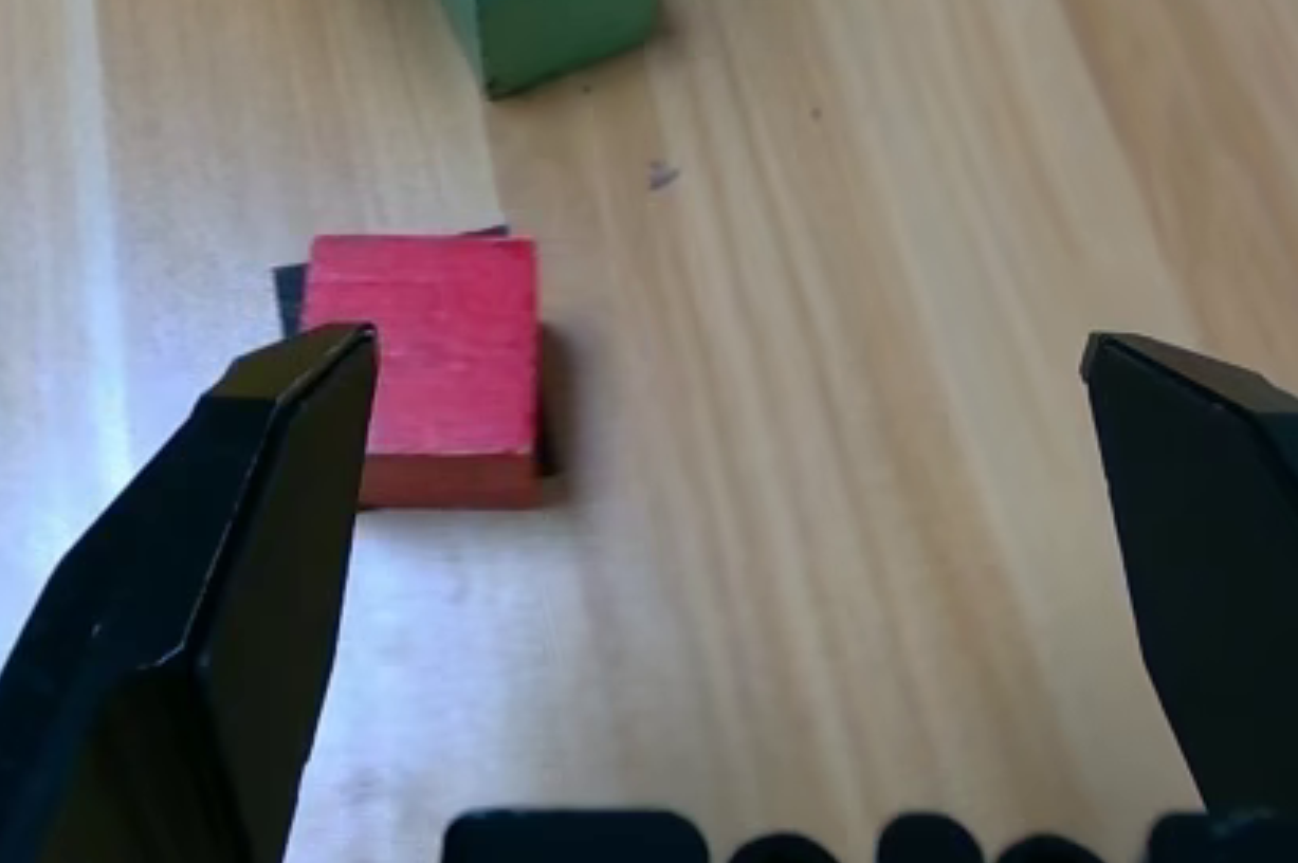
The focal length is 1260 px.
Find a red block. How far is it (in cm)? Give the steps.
Pixel: (449, 303)
Endpoints: (420, 239), (420, 506)
Span in the image = 506 − 239 = 267 px
True span ≈ 5.0 cm
Distance from the camera = focal length × true span / span in the image = 1260 × 5.0 / 267 = 23.6 cm
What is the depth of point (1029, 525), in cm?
25.2
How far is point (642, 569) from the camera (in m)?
0.244
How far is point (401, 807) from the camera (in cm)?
22.4
